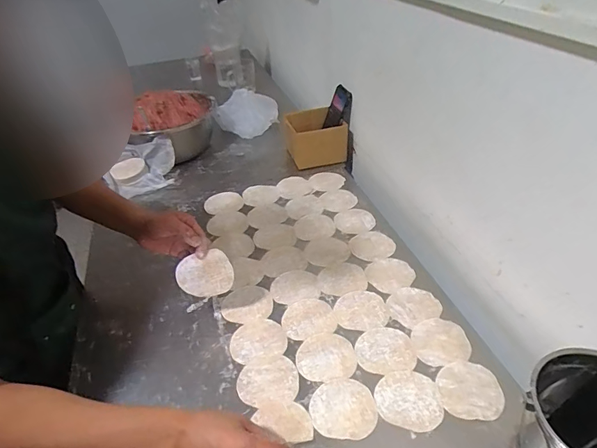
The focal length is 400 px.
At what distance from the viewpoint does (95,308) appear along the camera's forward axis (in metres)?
0.714

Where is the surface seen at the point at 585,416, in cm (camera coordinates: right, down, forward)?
(32.1, 21.5, 45.3)

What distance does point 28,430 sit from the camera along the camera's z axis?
1.346 feet

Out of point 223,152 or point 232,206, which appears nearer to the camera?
point 232,206

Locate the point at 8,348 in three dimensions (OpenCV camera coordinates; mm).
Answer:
(-403, 174, 563)

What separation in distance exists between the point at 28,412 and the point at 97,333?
257 mm

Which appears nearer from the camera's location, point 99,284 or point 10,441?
point 10,441

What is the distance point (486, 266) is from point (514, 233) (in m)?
0.080

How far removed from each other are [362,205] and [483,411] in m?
0.465

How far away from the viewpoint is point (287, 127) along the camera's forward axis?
1.069 m

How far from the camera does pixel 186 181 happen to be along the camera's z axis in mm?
1026

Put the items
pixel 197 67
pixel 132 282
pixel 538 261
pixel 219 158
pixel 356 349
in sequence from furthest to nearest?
pixel 197 67, pixel 219 158, pixel 132 282, pixel 356 349, pixel 538 261

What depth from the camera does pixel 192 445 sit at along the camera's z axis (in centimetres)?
44.5

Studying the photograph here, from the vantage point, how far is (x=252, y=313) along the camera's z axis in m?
0.677

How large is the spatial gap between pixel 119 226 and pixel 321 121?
58.5 cm

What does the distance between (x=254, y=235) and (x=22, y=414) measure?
0.493 meters

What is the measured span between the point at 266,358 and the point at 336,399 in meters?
0.121

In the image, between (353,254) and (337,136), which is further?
(337,136)

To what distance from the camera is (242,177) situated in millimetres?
1014

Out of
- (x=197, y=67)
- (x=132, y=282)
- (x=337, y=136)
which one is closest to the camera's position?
(x=132, y=282)

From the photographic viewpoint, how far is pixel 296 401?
0.553 meters

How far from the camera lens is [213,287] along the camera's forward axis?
2.086 ft

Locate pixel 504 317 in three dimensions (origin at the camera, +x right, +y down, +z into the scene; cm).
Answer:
(30.9, 14.1, 60.9)
